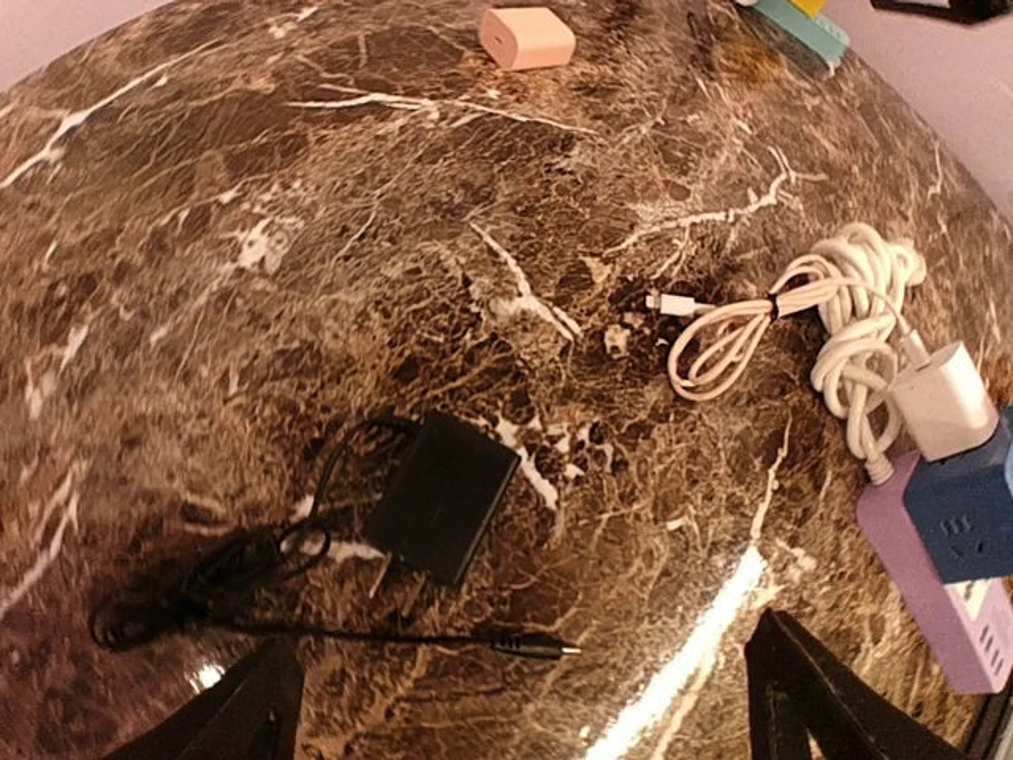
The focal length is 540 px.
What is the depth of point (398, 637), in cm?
17.0
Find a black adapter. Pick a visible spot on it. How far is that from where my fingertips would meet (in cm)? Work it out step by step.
Where the fingertips would meet: at (506, 669), depth ≈ 9.2 cm
Black adapter: at (451, 478), depth ≈ 17.0 cm
Forward = object depth − fingertip depth = 17.0 − 9.2 = 7.8 cm
Right of the fingertips ≈ -1.6 cm
Down from the fingertips ≈ -2.3 cm
Distance = √(forward² + right² + down²) = √(7.8² + (-1.6)² + (-2.3)²) = 8.3 cm
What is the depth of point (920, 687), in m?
0.20
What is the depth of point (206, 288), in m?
0.20
